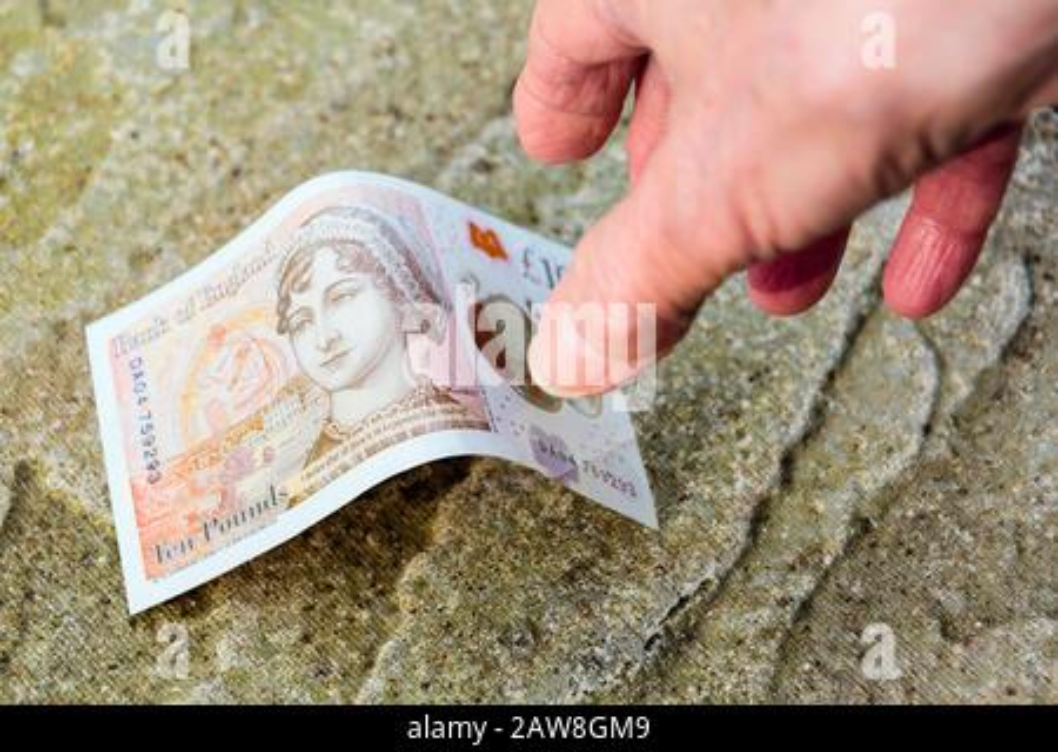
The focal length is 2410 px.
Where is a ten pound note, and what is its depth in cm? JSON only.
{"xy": [332, 379], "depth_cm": 51.7}
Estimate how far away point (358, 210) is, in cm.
53.9
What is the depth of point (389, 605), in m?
0.505
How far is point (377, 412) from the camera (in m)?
0.509
